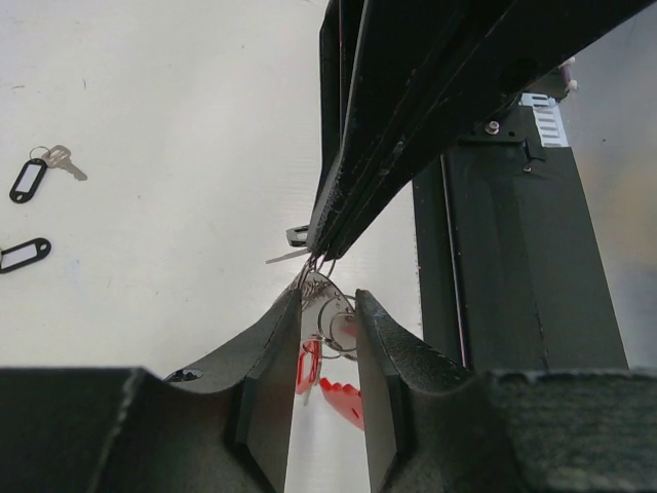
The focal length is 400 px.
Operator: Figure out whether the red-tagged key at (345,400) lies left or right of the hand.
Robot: Looks like right.
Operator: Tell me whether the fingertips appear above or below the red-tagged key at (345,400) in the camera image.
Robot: The fingertips appear above the red-tagged key at (345,400) in the camera image.
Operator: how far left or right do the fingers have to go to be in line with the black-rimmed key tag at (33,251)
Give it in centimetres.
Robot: Looks like 25.9 centimetres to the left.
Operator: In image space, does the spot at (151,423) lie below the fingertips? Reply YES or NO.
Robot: YES.
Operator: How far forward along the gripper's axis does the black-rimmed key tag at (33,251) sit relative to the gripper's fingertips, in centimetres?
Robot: The black-rimmed key tag at (33,251): 14.0 centimetres.
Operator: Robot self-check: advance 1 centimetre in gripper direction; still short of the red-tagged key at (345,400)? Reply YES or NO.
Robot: YES.
